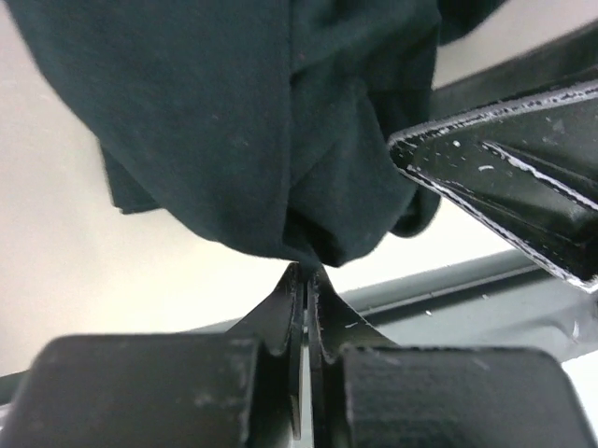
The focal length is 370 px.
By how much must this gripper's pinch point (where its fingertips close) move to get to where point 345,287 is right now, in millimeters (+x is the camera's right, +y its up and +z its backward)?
(29, -26, -117)

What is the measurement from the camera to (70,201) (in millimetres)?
193

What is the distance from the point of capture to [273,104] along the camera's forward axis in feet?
0.34

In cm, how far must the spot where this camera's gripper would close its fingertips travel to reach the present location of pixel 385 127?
6.8

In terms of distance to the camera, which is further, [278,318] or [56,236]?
[56,236]

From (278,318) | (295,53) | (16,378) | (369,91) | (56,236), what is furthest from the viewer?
(16,378)

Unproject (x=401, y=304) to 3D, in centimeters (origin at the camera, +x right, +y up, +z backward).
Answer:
(7.8, -6.4, -29.1)

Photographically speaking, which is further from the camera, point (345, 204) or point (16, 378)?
point (16, 378)

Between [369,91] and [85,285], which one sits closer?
[369,91]

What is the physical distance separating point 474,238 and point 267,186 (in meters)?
0.22

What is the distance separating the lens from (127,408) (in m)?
0.03

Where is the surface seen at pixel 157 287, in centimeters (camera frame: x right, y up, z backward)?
(-9.2, -4.0, -22.8)

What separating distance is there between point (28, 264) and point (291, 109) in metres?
0.18

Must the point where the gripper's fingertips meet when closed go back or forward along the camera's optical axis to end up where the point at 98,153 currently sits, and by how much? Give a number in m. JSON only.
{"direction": "forward", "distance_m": 0.037}

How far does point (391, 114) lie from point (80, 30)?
0.11m

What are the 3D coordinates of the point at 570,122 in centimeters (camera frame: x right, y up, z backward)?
(7.6, 2.9, -10.2)

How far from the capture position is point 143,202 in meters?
0.20

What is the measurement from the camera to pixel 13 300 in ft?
0.68

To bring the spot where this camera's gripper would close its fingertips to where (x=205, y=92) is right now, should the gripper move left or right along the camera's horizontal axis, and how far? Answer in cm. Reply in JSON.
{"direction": "left", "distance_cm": 2.8}

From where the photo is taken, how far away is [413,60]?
155mm

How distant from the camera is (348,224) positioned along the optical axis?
0.12 metres

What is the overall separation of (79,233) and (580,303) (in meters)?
0.42

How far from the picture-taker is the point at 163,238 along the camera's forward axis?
0.21 m

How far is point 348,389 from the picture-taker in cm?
3.2

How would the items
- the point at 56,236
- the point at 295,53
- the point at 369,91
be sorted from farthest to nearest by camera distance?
1. the point at 56,236
2. the point at 369,91
3. the point at 295,53

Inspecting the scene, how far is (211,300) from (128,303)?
2.00 inches
